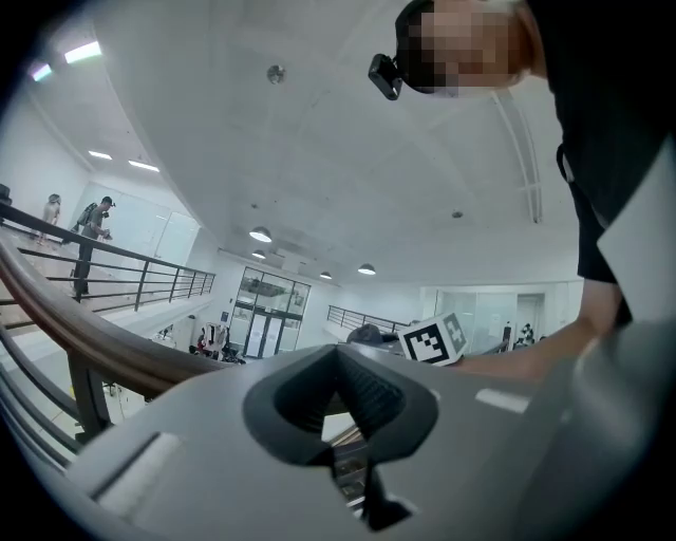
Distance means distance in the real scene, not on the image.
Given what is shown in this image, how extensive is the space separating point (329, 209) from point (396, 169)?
184.8 centimetres

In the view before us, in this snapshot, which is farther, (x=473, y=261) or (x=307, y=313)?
(x=307, y=313)

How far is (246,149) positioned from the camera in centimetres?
223.3

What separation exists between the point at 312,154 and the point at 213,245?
4573mm

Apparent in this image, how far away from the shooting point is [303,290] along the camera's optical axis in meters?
7.563

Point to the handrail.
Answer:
(96,339)

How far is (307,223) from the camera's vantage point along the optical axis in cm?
444.0

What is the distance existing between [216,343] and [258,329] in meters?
1.835

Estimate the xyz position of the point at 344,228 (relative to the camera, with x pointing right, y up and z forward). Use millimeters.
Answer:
(168, 1176, 4336)

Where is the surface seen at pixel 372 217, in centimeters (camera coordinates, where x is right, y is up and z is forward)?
(78.4, 126.7, 359.3)

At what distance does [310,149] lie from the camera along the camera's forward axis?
2173 mm

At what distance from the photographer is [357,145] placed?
6.484 feet

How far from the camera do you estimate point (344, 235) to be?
467.1 centimetres

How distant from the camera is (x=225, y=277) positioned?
217.78 inches

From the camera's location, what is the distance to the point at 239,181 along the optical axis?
3.057m

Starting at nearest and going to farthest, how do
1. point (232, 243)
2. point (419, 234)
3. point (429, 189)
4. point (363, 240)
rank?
point (429, 189), point (419, 234), point (363, 240), point (232, 243)

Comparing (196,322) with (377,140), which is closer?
(377,140)

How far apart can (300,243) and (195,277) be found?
3.459m
